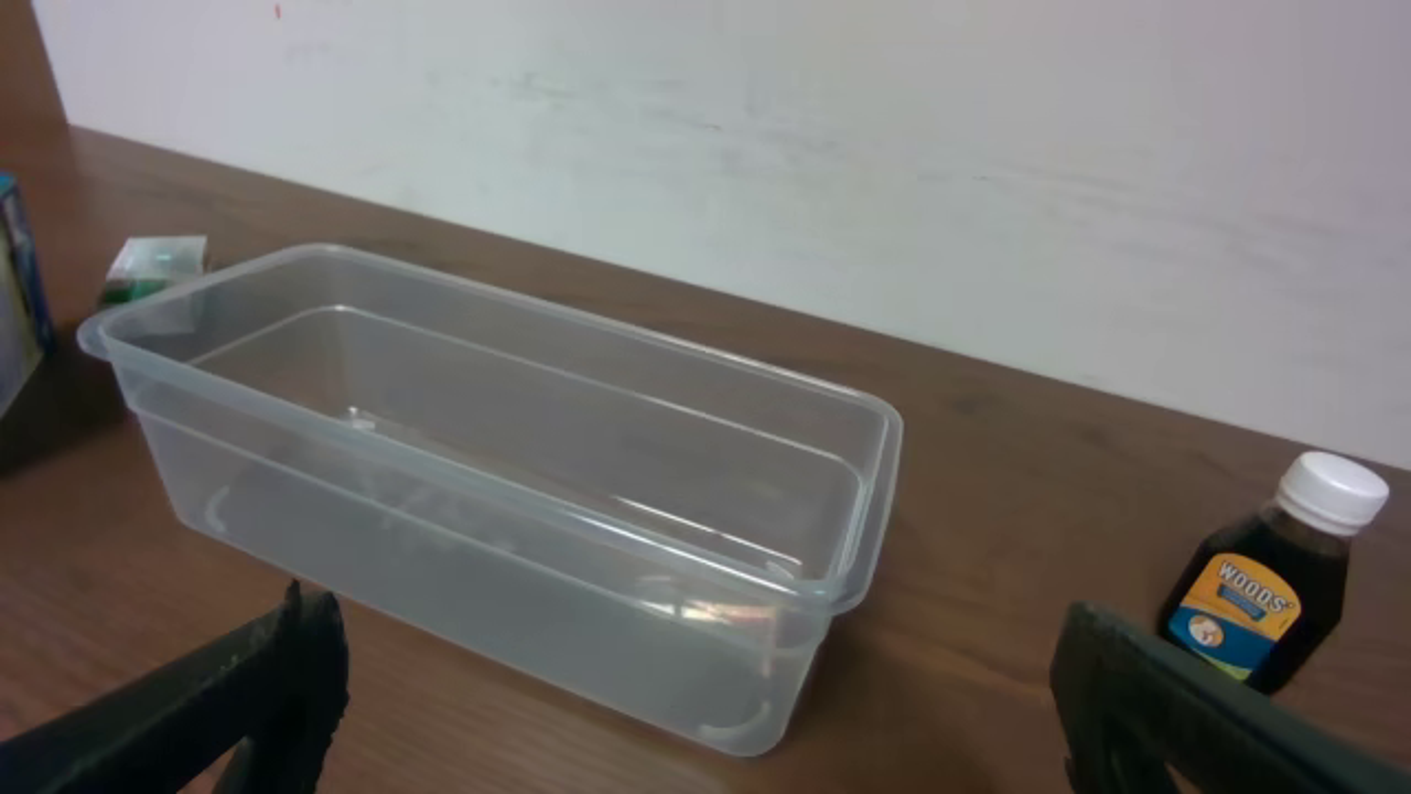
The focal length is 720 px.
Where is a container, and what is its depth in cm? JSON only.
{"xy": [649, 572], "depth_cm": 23.4}
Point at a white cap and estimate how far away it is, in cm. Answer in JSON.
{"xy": [1334, 495], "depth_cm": 26.7}
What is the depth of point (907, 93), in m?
0.52
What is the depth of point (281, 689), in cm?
8.1
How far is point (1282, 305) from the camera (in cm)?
49.9
